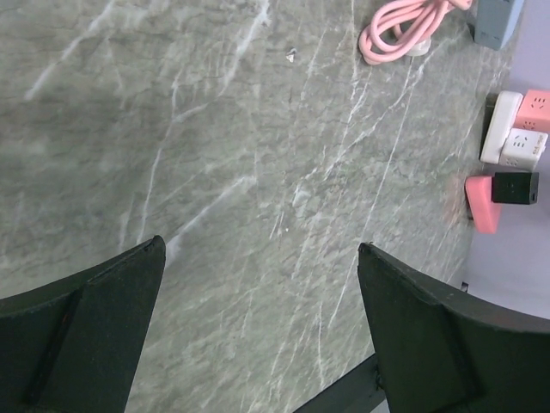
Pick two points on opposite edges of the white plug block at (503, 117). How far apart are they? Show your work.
Actual span ≈ 13.0 cm
Opposite edges: (488, 162), (512, 92)
Span in the image = √((512 − 488)² + (162 − 92)²) = 74 px
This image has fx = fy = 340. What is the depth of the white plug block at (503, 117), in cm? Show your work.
Depth = focal length × actual span / span in the image = 340 × 13.0 / 74 = 59.7 cm
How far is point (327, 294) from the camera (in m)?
0.415
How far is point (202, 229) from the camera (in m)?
0.271
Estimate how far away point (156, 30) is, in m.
0.212
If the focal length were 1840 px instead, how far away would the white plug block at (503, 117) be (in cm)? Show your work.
Depth = focal length × actual span / span in the image = 1840 × 13.0 / 74 = 323.2 cm
